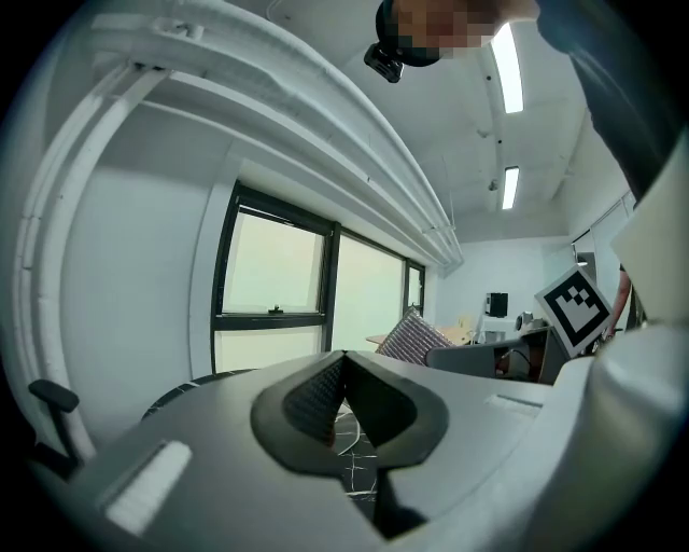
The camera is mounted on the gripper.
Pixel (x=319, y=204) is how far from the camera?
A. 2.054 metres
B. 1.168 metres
B
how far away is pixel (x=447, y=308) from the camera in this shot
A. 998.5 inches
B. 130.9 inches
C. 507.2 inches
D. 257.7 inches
B
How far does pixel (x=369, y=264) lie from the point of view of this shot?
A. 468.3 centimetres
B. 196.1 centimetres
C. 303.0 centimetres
B
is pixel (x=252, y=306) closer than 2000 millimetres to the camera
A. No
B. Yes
B
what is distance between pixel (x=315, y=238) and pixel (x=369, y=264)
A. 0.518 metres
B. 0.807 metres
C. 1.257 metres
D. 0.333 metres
B
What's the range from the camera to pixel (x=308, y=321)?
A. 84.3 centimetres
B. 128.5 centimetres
B
